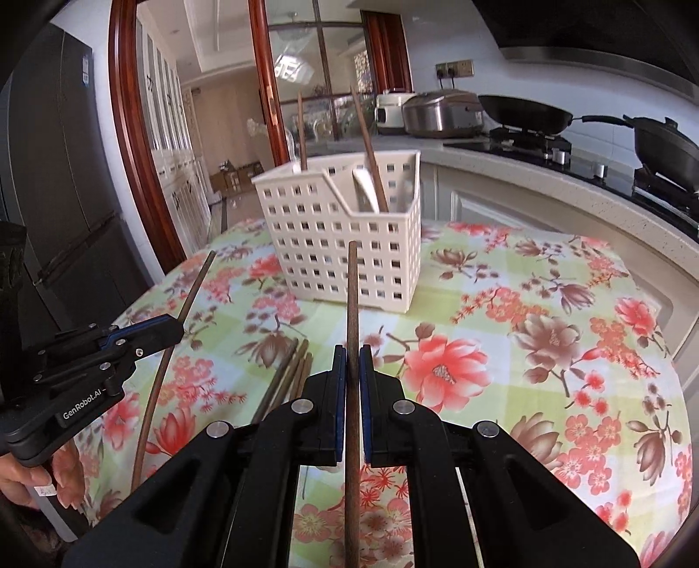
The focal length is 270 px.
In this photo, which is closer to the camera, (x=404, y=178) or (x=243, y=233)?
(x=404, y=178)

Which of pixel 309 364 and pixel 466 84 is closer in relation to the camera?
pixel 309 364

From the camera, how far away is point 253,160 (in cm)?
514.6

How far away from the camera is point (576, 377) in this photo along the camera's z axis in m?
0.167

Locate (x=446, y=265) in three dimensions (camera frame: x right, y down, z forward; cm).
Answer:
(12.2, -2.9, 33.3)

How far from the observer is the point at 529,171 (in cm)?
39.8

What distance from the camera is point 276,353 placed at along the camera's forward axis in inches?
9.86

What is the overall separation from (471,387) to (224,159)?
603.4 centimetres

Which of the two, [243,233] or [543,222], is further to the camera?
[243,233]

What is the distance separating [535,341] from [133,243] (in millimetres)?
1563

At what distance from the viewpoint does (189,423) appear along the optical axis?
189 millimetres

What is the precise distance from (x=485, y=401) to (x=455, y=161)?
1.905 feet

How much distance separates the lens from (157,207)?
1.093m

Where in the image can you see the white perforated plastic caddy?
(344, 244)

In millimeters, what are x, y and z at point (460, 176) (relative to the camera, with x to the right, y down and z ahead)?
(276, -285, 607)

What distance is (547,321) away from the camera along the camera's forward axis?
226 mm

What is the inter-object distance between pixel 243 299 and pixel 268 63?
134.7cm

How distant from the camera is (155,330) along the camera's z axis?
0.138m
